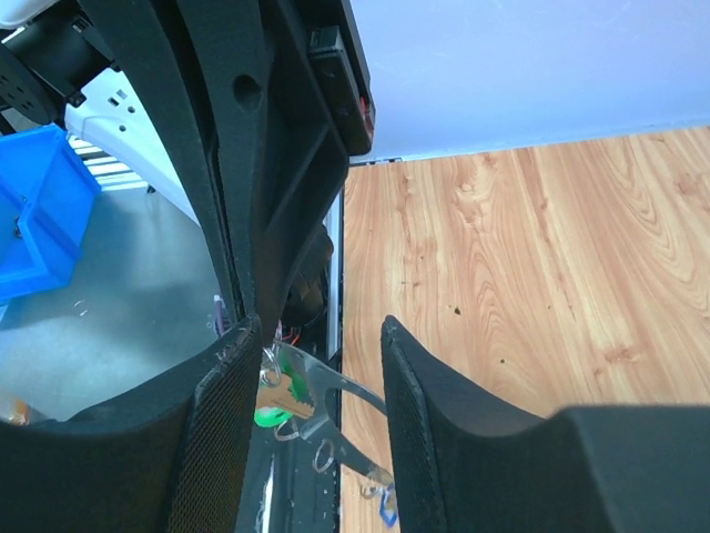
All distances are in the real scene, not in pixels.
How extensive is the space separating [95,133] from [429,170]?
1.423 ft

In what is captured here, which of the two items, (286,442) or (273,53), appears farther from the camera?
(286,442)

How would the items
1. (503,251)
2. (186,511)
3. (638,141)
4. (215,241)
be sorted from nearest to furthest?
(186,511)
(215,241)
(503,251)
(638,141)

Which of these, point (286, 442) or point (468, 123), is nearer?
point (286, 442)

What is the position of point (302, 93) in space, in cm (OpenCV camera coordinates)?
(-1.7, -5.7, 15.6)

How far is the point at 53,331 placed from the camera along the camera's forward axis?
0.604 meters

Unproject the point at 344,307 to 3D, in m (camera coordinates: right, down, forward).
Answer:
(-0.013, 0.048, 0.566)

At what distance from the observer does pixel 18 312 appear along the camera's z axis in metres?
0.632

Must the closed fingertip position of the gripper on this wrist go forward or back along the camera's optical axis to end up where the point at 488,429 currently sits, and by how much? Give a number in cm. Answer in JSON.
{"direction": "back", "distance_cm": 8.6}

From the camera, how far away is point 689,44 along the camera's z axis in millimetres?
625

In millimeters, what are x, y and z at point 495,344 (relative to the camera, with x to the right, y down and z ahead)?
(148, 83, 511)

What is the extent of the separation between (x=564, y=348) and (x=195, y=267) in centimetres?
45.8

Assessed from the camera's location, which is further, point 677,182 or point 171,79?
point 677,182

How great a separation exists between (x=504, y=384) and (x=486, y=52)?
1.408 feet

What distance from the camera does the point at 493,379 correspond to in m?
0.489

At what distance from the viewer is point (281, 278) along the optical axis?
0.165 metres

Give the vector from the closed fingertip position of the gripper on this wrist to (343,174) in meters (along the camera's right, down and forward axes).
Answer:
(0.006, -0.054, 0.035)

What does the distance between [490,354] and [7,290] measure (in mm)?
613

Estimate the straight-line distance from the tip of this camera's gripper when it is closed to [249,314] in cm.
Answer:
2.5

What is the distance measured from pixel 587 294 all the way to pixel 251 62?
50.0cm

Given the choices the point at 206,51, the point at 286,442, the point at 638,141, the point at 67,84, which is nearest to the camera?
the point at 206,51

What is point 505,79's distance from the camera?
662mm

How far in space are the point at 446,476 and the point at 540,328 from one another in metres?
0.492

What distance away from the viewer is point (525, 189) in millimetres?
633

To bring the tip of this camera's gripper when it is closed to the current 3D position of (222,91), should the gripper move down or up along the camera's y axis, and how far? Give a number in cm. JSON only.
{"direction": "up", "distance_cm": 6.7}

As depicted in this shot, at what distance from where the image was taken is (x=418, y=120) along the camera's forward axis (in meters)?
0.716

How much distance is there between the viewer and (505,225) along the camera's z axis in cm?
60.2
